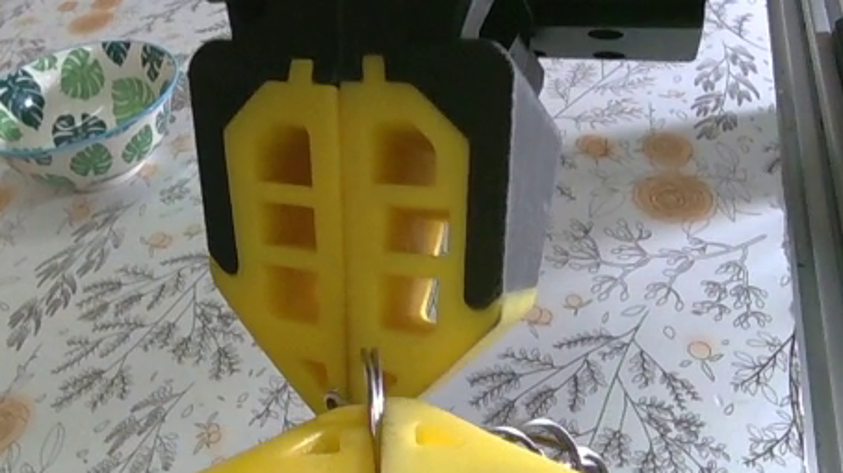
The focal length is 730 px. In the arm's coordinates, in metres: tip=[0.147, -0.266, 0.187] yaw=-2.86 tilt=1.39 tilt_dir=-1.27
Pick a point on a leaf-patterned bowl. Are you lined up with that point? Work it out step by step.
Leaf-patterned bowl: pixel (73, 106)
Spot straight below the gripper: (380, 439)
Error right in the image ≈ -0.214 m
Error up in the image ≈ 0.351 m
Image right, in the arm's axes = (cos(yaw), sin(yaw)) = (cos(-2.86), sin(-2.86)) = (-0.961, -0.278)
Image up, in the arm's axes = (-sin(yaw), cos(yaw)) = (0.278, -0.961)
Move = error right · image right + error up · image up = -0.214 · (-0.961, -0.278) + 0.351 · (0.278, -0.961) = (0.303, -0.278) m
Target = tip + move = (0.147, -0.266) + (0.303, -0.278) = (0.450, -0.544) m
Distance to move = √(0.303² + (-0.278)²) = 0.411 m
Lined up (within 0.02 m)? 0.411 ≥ 0.02, so no
